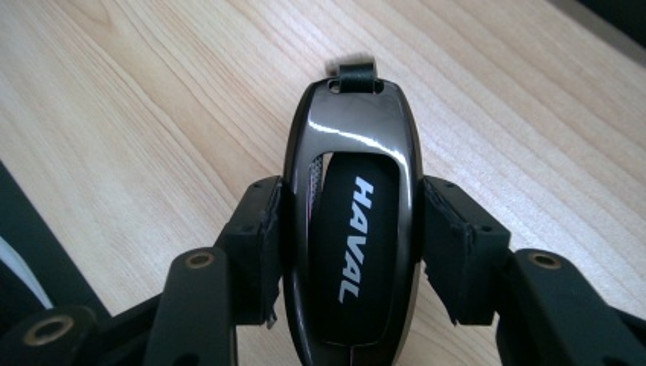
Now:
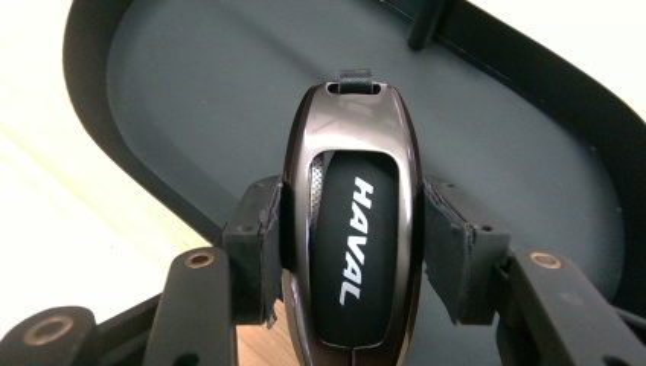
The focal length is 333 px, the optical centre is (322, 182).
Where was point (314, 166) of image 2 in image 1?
moved
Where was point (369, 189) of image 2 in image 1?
moved
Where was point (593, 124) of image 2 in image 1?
out of view
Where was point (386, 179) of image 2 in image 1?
moved
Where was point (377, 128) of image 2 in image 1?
moved
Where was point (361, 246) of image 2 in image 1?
moved
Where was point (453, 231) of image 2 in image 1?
on the gripper
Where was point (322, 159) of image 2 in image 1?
moved
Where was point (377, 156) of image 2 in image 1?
moved
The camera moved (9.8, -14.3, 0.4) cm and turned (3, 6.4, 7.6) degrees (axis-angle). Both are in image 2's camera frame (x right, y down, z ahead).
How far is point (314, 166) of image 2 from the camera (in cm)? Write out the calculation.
Same point in image 1: it moved, so can't triangulate
Estimated depth: about 8.4 cm
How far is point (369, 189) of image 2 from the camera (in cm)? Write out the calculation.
Same point in image 1: it moved, so can't triangulate
Estimated depth: about 8.5 cm
